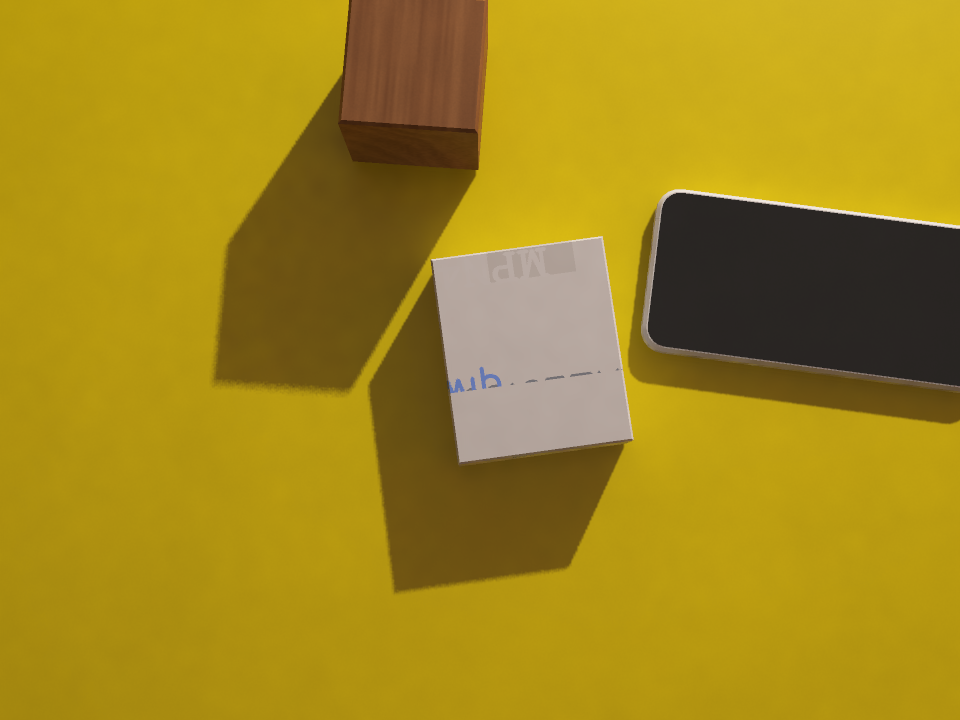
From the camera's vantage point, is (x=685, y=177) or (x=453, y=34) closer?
(x=453, y=34)

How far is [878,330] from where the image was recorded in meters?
0.503

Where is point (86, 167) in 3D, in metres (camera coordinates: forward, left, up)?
(0.521, 0.171, 0.084)

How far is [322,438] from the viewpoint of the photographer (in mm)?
506

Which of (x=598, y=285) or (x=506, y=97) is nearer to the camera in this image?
(x=598, y=285)

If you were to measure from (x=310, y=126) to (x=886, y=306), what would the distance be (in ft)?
0.849

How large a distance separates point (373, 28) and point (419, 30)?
18mm

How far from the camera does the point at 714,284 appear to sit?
0.505 m

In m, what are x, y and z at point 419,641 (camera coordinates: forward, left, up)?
(0.497, 0.025, -0.117)

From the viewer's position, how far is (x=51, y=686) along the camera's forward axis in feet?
1.624

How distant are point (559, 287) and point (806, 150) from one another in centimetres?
13.1

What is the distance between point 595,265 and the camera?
486mm

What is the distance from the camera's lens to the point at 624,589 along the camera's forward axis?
0.499 meters

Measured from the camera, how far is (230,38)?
0.527 meters

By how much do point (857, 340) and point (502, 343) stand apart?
5.94 inches

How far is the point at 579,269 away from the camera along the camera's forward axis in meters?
0.486

